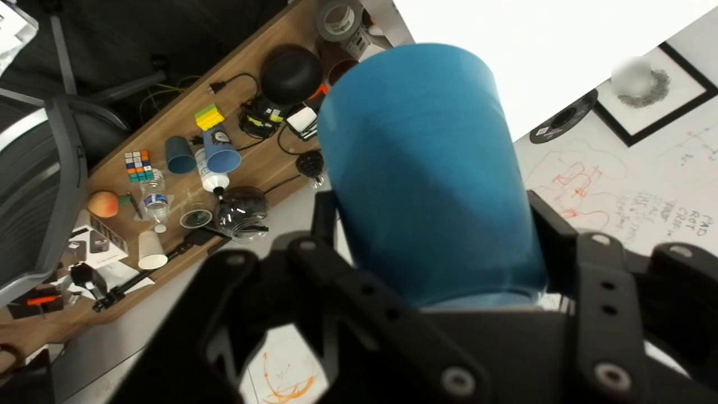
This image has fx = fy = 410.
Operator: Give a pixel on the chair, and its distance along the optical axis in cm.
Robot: 51,196, 87.2 centimeters
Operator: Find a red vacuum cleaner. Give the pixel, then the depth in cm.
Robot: I can't tell, because I don't see any red vacuum cleaner.
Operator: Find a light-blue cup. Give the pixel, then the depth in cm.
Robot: 431,168, 12.9 centimeters
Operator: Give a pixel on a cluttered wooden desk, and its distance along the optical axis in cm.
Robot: 270,162, 118.7 centimeters
